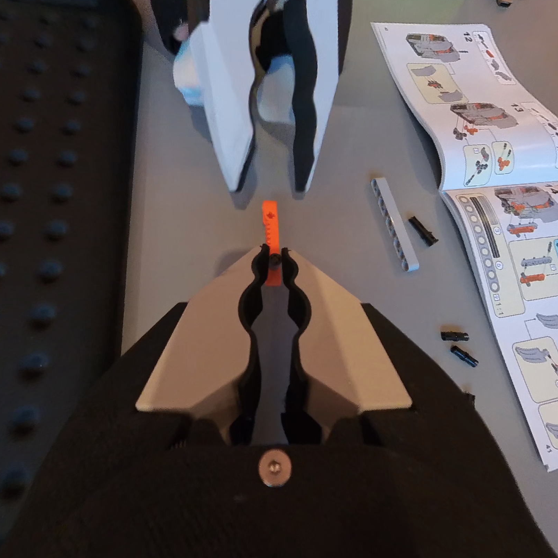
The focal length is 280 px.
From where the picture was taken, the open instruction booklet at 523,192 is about 21.4 cm away.
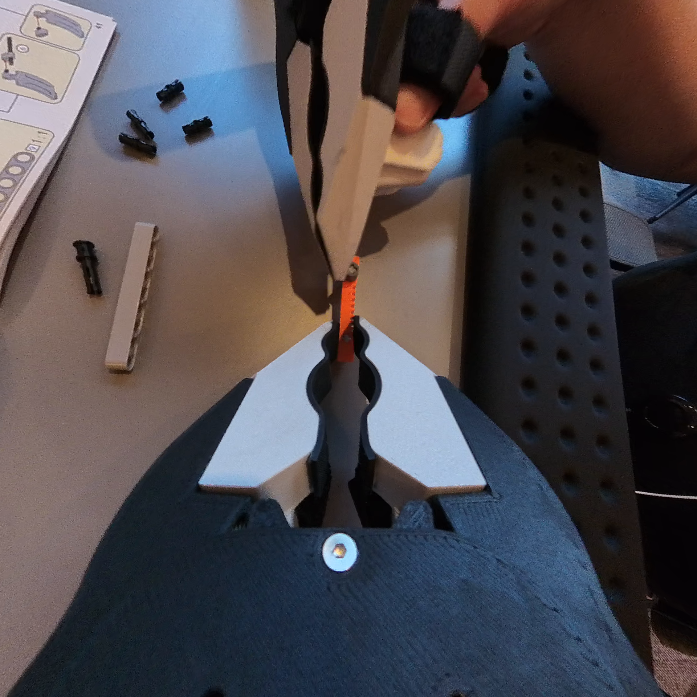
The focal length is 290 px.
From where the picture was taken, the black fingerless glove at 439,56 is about 10.0 cm away.
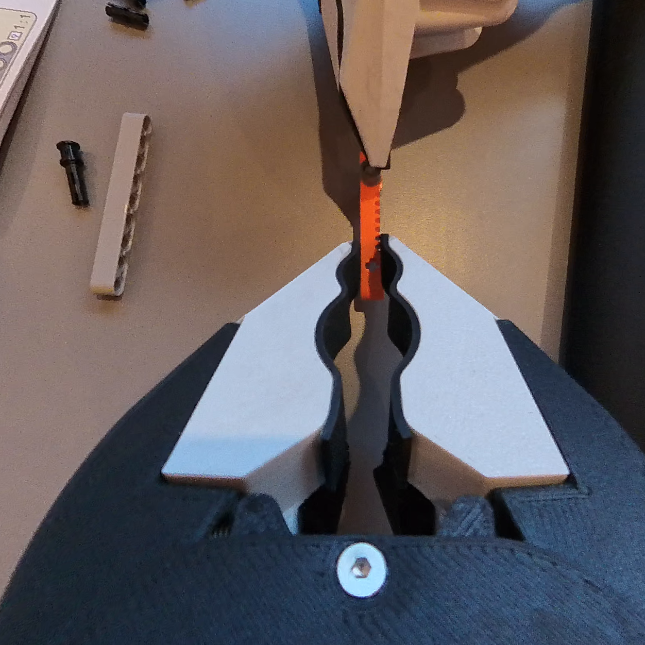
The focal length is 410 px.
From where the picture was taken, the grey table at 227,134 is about 16.6 cm away.
